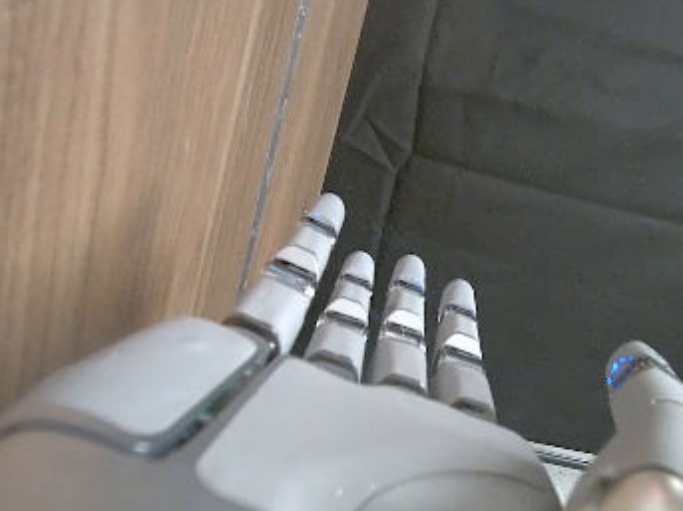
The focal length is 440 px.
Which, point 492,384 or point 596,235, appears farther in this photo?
point 492,384

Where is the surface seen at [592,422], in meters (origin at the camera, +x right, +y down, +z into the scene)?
(0.420, 0.260, 0.662)

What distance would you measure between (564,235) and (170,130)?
1.842 ft

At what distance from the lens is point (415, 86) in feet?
1.97

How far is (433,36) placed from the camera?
58.6 centimetres

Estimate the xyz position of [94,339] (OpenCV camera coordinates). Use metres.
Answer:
(-0.100, 0.033, 0.209)

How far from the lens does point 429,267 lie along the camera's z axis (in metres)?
0.65

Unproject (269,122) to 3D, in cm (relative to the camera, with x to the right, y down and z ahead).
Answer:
(-4.8, -8.9, 34.6)

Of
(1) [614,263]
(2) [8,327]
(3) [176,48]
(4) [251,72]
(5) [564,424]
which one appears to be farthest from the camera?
(5) [564,424]

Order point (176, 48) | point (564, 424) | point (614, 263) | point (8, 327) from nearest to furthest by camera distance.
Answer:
1. point (8, 327)
2. point (176, 48)
3. point (614, 263)
4. point (564, 424)

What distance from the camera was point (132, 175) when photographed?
0.668 ft

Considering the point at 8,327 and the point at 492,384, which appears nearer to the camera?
the point at 8,327

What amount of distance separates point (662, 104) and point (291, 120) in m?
0.51

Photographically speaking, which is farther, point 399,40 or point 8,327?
point 399,40

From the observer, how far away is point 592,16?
547mm

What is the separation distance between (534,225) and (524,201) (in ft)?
0.12

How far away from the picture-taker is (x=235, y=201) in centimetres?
32.4

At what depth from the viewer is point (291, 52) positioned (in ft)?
1.16

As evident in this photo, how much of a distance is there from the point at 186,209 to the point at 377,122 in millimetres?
412

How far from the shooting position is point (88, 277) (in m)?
0.20

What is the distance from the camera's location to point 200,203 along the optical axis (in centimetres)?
27.1

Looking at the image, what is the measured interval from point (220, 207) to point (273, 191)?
111 mm

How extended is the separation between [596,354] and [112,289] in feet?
2.21
